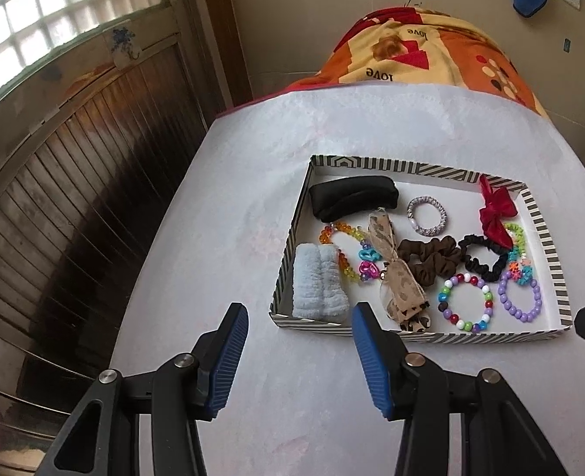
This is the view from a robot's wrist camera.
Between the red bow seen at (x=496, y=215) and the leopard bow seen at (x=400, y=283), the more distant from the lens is the red bow.
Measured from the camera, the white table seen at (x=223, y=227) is 336 millimeters away.
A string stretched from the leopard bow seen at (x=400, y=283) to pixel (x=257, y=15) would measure 746 millimeters.
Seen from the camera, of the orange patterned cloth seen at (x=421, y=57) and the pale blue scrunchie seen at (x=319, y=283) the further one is the orange patterned cloth.
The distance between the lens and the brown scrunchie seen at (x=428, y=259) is 252 millimeters.
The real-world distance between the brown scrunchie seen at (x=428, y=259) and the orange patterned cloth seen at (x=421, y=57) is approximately 425 millimeters.
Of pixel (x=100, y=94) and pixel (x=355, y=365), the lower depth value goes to pixel (x=355, y=365).
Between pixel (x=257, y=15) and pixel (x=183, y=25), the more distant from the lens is pixel (x=257, y=15).
